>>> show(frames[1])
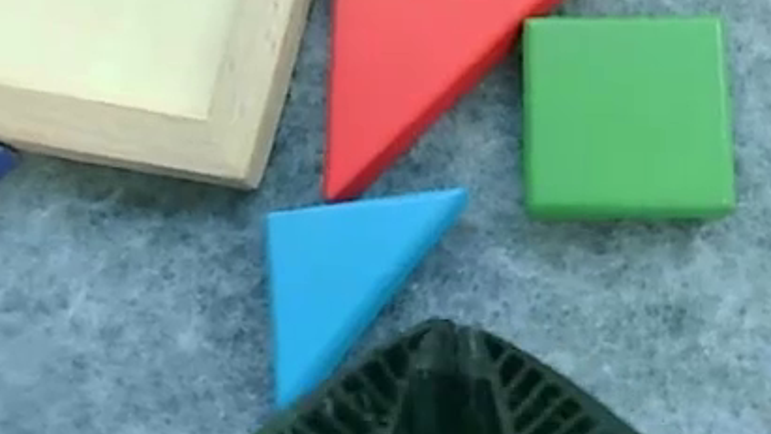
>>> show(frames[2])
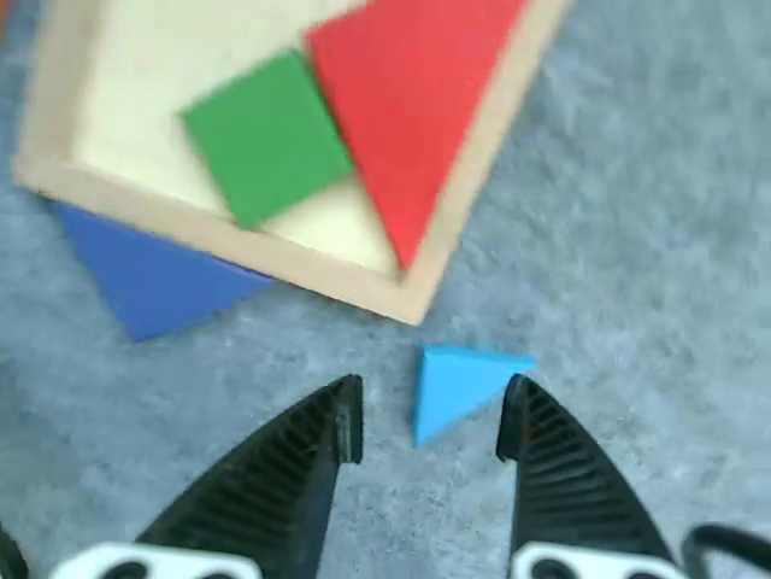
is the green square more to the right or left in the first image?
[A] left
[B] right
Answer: B
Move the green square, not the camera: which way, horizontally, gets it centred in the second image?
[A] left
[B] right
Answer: B
